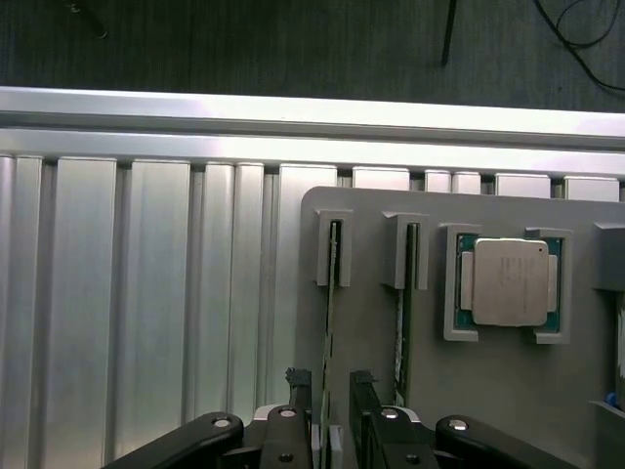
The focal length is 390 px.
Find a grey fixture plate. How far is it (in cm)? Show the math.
Pixel: (528, 388)
Opposite edges: (296, 315), (614, 335)
Size in the image = √((614 - 296)² + (335 - 315)²) = 319 px
Actual size ≈ 17.1 cm
Depth = focal length × actual size / size in the image = 390 × 17.1 / 319 = 20.9 cm
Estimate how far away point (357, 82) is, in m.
1.066
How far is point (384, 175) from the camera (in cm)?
21.0
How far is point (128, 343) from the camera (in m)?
0.204
